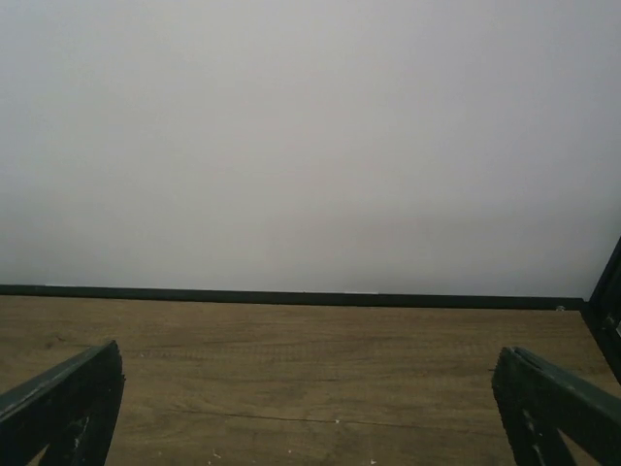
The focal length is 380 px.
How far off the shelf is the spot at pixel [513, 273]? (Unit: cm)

2.5 cm

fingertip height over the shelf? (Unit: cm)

32.3 cm

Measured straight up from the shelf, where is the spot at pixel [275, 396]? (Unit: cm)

0.0 cm

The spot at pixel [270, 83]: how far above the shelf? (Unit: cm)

30.3 cm

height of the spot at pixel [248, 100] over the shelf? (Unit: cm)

28.7 cm

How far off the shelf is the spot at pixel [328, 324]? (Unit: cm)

0.0 cm

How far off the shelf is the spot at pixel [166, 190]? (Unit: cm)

17.8 cm

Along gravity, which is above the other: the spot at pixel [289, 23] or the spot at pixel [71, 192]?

the spot at pixel [289, 23]

